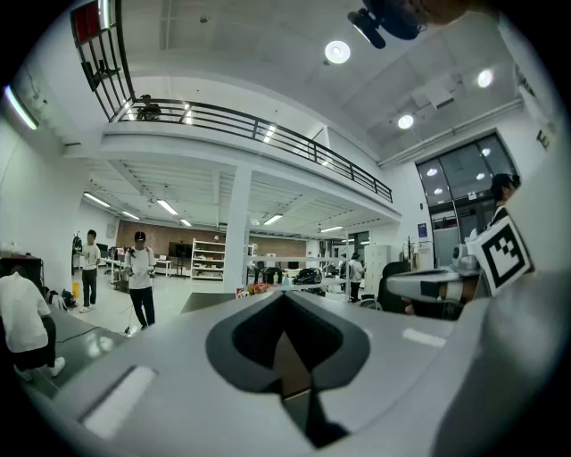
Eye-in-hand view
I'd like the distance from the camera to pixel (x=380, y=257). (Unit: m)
Pixel (x=380, y=257) lies at roughly 3.93m from the camera.
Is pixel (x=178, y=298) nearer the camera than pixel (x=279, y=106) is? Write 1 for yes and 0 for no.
1
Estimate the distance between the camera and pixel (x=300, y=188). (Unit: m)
Seen from the camera, pixel (x=300, y=188) lies at a depth of 2.13m.
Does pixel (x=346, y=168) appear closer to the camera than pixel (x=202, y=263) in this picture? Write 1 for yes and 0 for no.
1
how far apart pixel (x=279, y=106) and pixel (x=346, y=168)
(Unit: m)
Pixel (x=279, y=106) and pixel (x=346, y=168) sit about 2.93m from each other.
